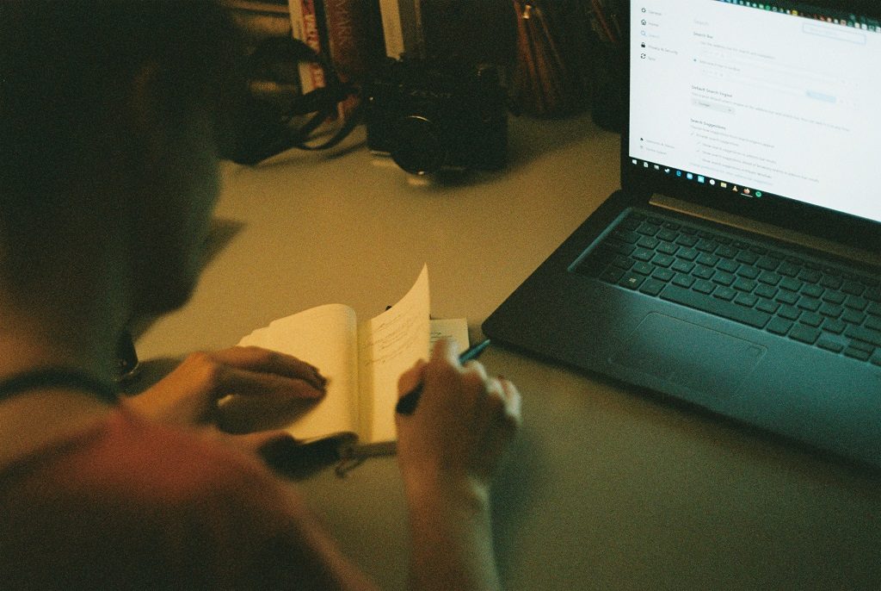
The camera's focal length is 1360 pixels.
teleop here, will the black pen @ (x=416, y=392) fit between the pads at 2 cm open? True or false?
True
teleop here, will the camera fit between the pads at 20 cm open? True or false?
True
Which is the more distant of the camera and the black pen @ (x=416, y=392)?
The camera
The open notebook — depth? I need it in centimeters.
103.5 cm
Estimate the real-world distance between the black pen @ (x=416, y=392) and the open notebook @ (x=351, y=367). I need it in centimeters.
7.7 cm
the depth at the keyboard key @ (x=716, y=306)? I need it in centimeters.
106.1 cm
